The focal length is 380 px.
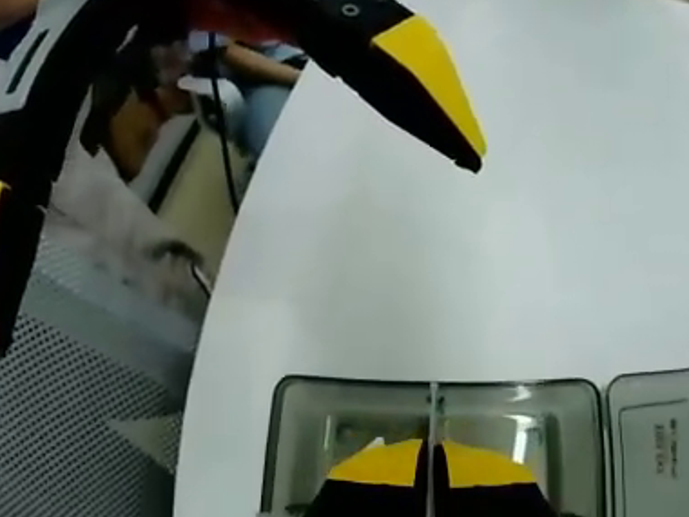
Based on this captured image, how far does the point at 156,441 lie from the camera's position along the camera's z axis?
185 millimetres

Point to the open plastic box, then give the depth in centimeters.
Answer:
[283,436], 12.9 centimeters

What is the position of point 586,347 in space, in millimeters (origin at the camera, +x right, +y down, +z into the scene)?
(111, 42, 150)

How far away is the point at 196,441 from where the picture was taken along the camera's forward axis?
0.582ft

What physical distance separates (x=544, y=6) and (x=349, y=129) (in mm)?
333

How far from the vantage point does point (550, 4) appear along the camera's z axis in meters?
0.361

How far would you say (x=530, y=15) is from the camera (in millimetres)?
346

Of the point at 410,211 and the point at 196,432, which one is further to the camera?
the point at 410,211

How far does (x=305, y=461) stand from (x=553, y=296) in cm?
14.0

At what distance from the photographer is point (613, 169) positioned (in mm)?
200

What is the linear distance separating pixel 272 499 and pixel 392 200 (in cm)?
17.4

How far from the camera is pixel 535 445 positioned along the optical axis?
13.3 cm

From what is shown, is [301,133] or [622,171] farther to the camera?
[301,133]

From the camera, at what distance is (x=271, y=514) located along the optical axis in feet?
0.360

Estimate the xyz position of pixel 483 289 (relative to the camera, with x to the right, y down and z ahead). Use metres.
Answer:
(0.069, 0.015, 0.182)

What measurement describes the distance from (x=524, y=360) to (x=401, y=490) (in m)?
0.107

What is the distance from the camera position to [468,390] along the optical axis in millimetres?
118

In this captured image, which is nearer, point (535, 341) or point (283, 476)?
point (283, 476)
